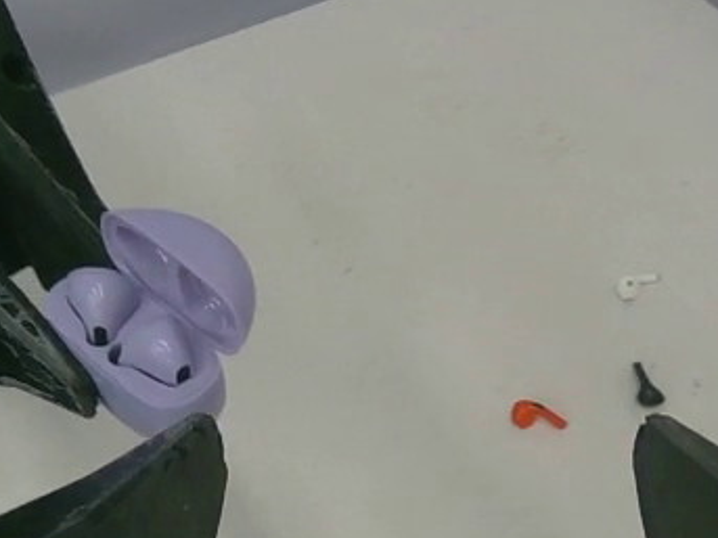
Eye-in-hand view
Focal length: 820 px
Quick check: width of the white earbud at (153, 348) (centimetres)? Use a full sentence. A grasp on the white earbud at (153, 348) requires a jaw opening of about 1.6cm.
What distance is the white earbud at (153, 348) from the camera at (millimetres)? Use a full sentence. Along the camera's viewing axis, the white earbud at (153, 348) is 175mm out.
